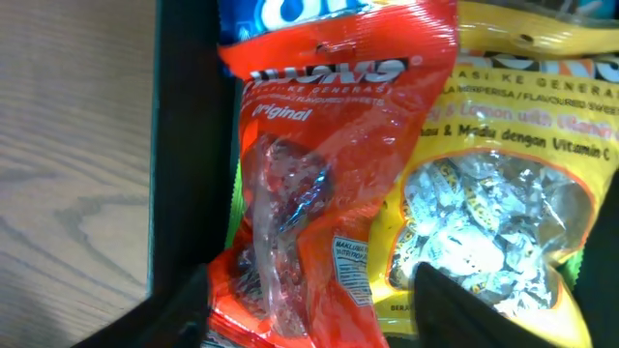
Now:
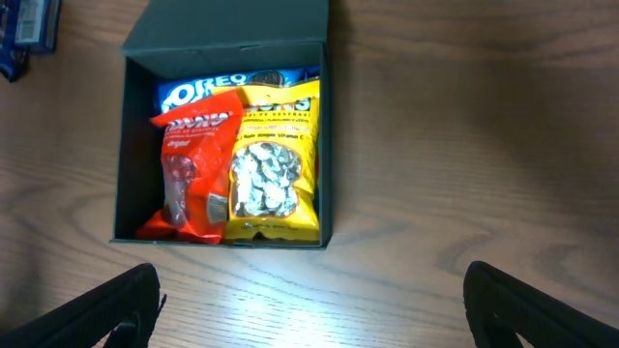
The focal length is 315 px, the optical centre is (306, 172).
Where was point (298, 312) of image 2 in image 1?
out of view
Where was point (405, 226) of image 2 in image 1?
out of view
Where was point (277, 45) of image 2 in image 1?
out of view
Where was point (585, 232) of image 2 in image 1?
out of view
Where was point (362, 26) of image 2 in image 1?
out of view
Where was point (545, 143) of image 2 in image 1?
out of view
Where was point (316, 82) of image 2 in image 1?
out of view
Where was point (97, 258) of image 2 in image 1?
[124, 296]
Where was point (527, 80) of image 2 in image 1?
out of view
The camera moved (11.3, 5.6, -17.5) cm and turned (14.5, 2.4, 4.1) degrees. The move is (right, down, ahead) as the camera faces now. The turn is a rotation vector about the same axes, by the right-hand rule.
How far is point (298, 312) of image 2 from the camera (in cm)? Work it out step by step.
In image 1: out of view, so can't triangulate
Depth by eye ≈ 33.5 cm
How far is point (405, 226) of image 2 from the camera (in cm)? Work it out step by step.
In image 1: out of view, so can't triangulate
Depth by eye ≈ 32.8 cm
